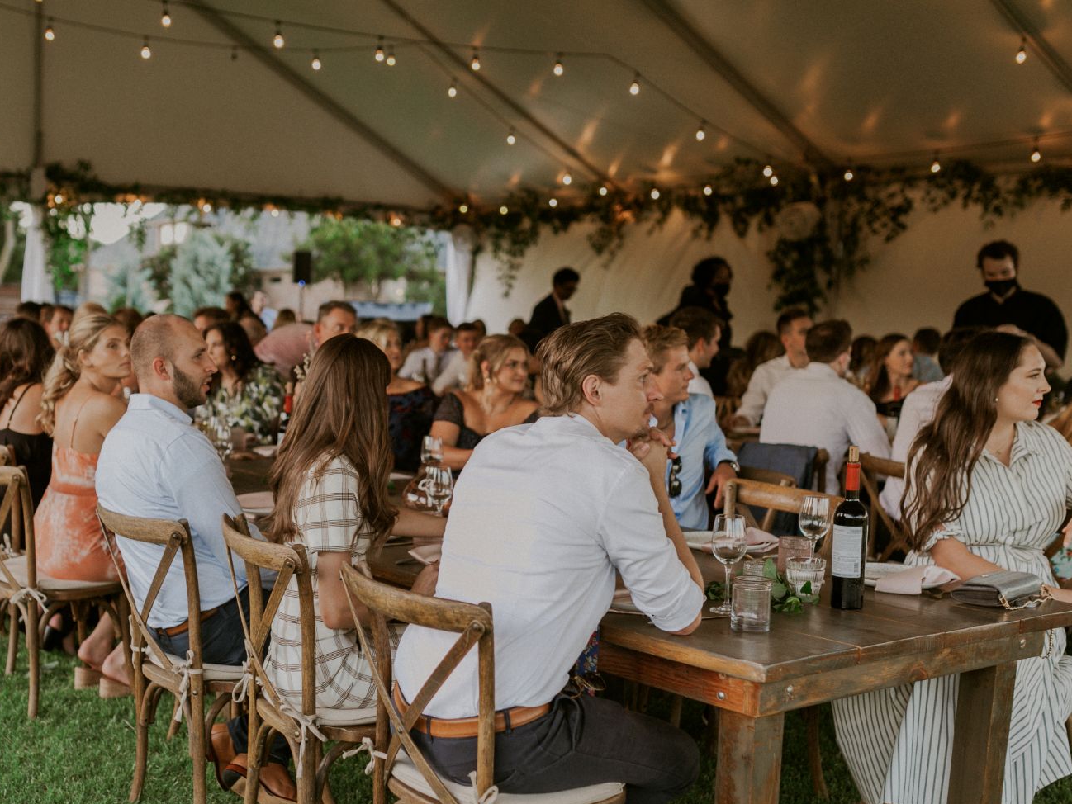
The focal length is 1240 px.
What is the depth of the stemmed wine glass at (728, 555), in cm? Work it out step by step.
Opposite edges: (725, 515), (725, 615)
Real size ≈ 21.6 cm
Apparent size = 615 - 515 = 100 px
Distance from the camera = focal length * real size / apparent size = 1240 * 21.6 / 100 = 267.8 cm
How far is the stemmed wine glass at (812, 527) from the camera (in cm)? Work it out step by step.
Opposite edges: (816, 495), (812, 552)
Real size ≈ 13.3 cm
Apparent size = sqrt((816 - 812)^2 + (552 - 495)^2) = 57 px
Distance from the camera = focal length * real size / apparent size = 1240 * 13.3 / 57 = 289.3 cm
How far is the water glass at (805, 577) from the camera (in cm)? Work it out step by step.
Opposite edges: (810, 556), (810, 603)
Real size ≈ 10.4 cm
Apparent size = 603 - 556 = 47 px
Distance from the camera = focal length * real size / apparent size = 1240 * 10.4 / 47 = 274.4 cm
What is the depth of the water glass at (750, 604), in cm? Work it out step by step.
Opposite edges: (749, 577), (749, 632)
Real size ≈ 11.2 cm
Apparent size = 632 - 577 = 55 px
Distance from the camera = focal length * real size / apparent size = 1240 * 11.2 / 55 = 252.5 cm
